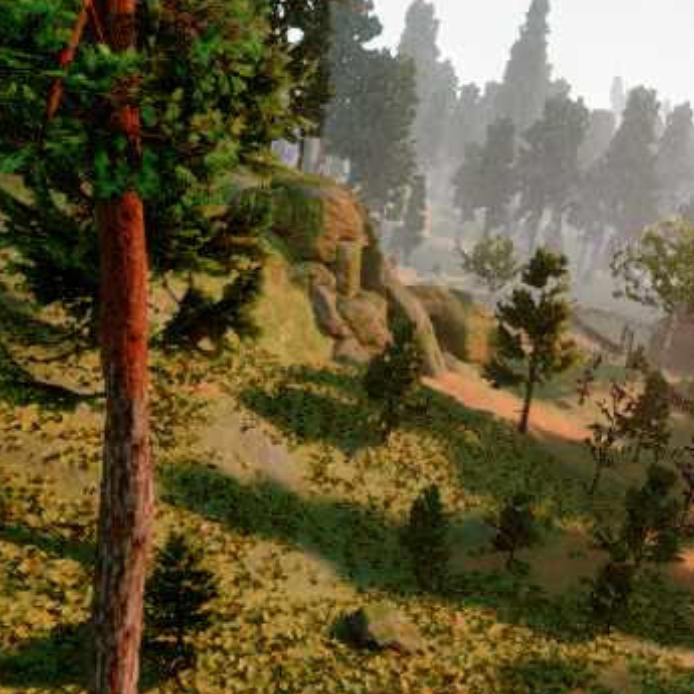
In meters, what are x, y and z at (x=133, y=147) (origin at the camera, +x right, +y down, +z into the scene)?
(-2.20, -2.10, 7.70)

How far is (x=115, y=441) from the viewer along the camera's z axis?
10.8 m

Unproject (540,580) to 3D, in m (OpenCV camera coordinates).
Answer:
(8.26, 10.02, 25.79)

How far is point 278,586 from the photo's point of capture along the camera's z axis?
64.4 feet

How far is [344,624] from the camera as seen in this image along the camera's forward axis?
60.7ft

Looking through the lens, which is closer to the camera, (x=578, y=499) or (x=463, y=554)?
(x=463, y=554)

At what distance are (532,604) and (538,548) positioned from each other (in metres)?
6.12

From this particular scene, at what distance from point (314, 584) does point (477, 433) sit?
18.7 metres

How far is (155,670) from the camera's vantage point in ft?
48.9

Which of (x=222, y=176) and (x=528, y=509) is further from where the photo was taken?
(x=528, y=509)

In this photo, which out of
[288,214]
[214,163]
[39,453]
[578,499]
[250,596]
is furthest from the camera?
[288,214]

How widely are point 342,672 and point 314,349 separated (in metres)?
26.7

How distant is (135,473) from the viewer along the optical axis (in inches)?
431

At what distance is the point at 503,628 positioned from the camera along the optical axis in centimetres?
2067

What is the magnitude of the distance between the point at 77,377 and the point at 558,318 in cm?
2347

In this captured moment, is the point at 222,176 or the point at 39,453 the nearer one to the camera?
the point at 222,176

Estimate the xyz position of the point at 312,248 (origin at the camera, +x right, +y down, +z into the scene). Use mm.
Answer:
(-1824, -6159, 43312)

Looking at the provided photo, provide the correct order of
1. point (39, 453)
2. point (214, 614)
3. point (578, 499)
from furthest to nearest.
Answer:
point (578, 499) > point (39, 453) > point (214, 614)

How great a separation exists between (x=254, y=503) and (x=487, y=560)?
1040cm

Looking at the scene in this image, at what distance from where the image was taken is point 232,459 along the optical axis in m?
25.3

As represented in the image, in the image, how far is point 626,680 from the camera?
18.6 metres

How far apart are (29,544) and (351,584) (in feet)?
30.2

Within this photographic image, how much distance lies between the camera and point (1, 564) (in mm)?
16739
